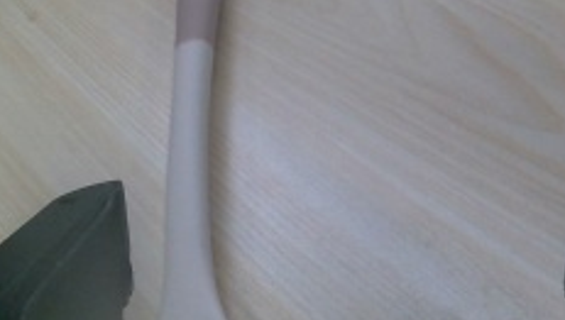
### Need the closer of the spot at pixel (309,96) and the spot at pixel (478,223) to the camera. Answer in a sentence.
The spot at pixel (478,223) is closer to the camera.

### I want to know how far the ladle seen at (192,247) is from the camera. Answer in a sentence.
The ladle seen at (192,247) sits about 0.166 m away.

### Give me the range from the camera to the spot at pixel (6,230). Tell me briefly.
Maybe 0.189 m.

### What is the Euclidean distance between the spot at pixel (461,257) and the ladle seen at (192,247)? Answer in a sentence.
I'd say 0.082 m.

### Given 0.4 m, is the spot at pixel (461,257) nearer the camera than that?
yes

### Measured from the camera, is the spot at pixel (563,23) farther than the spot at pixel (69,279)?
yes

